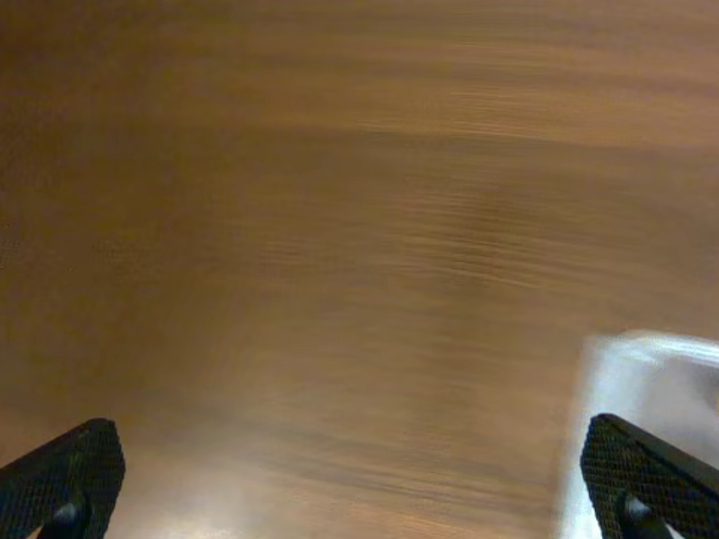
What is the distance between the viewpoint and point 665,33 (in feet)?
1.06

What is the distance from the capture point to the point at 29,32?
44.2cm

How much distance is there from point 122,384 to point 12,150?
241mm

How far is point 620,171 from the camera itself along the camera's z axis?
328mm

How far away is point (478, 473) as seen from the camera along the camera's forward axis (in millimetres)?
344

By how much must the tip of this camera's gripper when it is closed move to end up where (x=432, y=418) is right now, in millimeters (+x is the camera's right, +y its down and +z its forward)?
(54, 74, 257)

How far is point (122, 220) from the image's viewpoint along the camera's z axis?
16.33 inches

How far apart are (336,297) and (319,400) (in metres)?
0.08

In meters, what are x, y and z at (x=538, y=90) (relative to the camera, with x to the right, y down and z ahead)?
(0.126, -0.126, 0.341)

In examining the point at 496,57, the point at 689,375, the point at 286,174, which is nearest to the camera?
the point at 689,375

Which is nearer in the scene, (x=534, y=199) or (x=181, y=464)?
(x=534, y=199)

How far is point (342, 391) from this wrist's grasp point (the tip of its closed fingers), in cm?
27.9

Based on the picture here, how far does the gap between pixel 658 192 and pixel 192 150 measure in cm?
34.9

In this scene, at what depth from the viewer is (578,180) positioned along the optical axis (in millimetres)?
334

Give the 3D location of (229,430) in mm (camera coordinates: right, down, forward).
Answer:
(-104, 129, 387)

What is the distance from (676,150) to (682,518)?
32.2 centimetres

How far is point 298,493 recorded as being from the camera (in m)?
0.37

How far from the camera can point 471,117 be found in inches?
13.81

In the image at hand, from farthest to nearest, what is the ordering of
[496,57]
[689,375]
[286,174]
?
1. [286,174]
2. [496,57]
3. [689,375]

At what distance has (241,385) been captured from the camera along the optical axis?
1.265 ft

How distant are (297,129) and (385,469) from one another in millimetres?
267

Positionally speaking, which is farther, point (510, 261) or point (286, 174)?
point (286, 174)

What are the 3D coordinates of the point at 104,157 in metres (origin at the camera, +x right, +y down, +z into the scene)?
(-0.223, -0.097, 0.421)

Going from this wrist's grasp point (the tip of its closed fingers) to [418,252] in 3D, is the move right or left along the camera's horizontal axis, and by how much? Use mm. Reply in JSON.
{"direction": "right", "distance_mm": 45}

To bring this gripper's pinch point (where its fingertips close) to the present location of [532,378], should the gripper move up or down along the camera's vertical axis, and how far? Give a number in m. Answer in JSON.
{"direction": "down", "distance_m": 0.041}

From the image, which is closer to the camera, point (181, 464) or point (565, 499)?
point (565, 499)

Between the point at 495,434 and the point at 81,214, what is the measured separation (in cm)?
38.7
